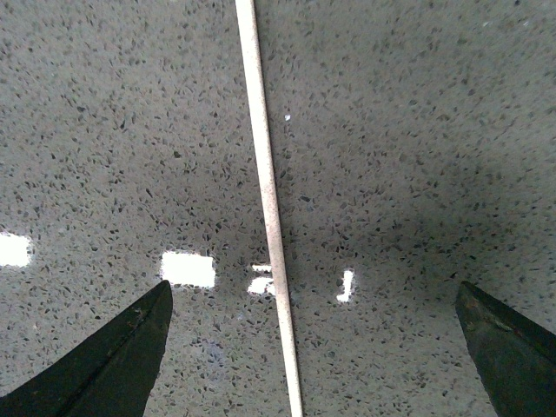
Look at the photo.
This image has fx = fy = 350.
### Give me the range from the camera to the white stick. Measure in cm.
15.0 centimeters

